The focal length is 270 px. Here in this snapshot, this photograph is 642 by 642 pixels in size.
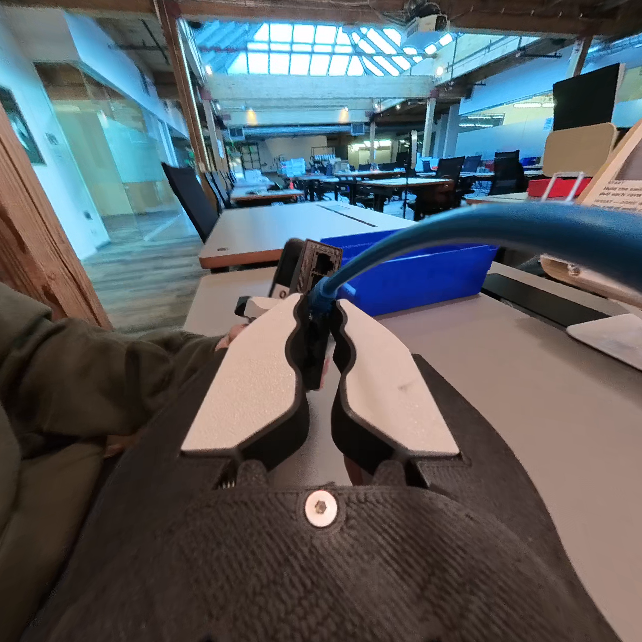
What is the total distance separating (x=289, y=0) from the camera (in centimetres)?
379.6

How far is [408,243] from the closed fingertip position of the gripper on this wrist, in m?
0.08

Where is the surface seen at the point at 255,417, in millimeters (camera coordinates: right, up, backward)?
(-17, -25, -71)

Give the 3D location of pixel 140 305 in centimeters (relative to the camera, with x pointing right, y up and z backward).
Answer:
(-159.8, 14.1, -238.6)

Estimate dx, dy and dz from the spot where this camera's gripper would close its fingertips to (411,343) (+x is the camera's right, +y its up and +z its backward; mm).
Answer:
(136, -43, -261)

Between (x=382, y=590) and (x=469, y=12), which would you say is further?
(x=469, y=12)

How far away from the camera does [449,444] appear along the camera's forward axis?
0.07m

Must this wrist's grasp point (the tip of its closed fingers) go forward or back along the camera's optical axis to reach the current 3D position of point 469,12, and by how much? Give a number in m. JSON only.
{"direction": "forward", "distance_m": 4.063}

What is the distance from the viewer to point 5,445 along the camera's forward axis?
0.22 metres

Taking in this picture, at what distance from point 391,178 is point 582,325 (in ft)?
14.08

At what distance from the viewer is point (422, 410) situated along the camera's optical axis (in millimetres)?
73

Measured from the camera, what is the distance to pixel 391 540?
0.151 feet

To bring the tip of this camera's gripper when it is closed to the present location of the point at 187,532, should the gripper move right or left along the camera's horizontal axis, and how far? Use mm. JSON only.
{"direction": "left", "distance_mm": 23}

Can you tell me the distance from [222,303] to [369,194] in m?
4.35

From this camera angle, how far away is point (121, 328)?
2.04 m

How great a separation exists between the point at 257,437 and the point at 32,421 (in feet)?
1.22

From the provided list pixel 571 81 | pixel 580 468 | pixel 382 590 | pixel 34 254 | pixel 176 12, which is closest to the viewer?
pixel 382 590

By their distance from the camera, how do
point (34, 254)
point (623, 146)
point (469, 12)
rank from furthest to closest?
point (469, 12), point (34, 254), point (623, 146)

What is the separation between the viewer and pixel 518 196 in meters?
2.06

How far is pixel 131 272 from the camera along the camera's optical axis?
3243mm

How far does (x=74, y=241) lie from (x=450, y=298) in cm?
502.9

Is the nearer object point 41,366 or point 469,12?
point 41,366

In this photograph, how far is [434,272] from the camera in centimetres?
46.9

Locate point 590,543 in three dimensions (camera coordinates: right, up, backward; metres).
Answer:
(0.185, -0.153, -0.185)

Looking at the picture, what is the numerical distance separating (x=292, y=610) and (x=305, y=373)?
114mm

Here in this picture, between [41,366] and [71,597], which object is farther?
[41,366]

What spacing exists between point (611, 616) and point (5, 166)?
3.451ft
